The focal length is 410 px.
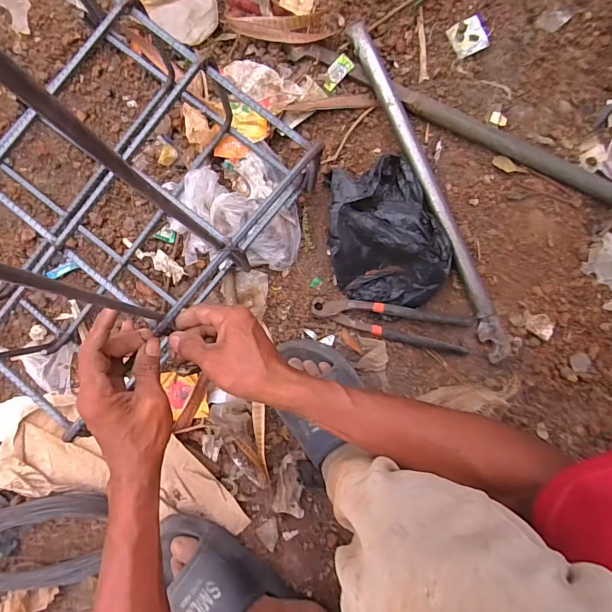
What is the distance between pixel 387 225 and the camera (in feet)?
1.789

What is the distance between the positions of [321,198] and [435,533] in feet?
1.544

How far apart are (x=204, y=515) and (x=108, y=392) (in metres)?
0.333

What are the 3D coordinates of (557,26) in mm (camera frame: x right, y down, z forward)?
(369, -418, 616)

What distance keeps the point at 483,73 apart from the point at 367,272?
348 millimetres

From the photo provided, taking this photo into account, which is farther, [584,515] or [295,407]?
[295,407]

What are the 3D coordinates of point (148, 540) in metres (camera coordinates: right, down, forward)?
(-0.132, 0.191, 0.337)

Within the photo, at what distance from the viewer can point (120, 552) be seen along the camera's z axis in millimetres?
322

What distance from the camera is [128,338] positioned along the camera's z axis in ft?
1.176

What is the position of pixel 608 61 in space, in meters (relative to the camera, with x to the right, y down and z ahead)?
(0.445, -0.366, 0.626)

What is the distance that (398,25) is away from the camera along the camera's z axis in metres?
0.584

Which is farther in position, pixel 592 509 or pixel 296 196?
pixel 296 196

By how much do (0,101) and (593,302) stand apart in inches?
35.00

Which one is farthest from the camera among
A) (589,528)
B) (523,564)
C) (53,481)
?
(53,481)

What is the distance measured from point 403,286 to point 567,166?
29.1 cm

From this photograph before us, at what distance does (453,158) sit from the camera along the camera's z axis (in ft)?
1.966

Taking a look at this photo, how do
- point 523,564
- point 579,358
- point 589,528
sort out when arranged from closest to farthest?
point 523,564 < point 589,528 < point 579,358

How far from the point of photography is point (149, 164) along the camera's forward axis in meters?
0.557

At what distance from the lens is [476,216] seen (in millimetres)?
600

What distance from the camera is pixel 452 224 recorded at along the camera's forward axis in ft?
1.871

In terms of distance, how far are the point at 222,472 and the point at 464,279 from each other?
43.1 centimetres

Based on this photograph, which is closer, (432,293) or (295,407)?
(295,407)

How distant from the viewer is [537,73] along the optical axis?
0.613 metres
